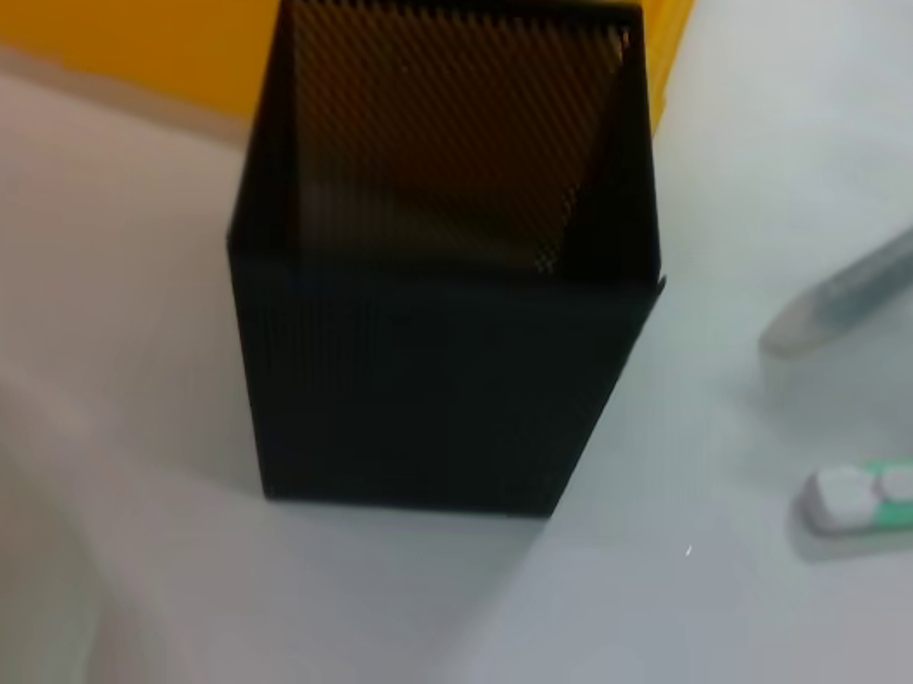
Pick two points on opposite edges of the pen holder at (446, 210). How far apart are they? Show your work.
Actual span ≈ 7.0 cm
Edge pixels: (232, 224), (658, 277)
Span in the image = sqrt((658 - 232)^2 + (277 - 224)^2) = 429 px
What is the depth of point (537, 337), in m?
0.187
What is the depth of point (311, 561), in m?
0.252
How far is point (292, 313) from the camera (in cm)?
18.1
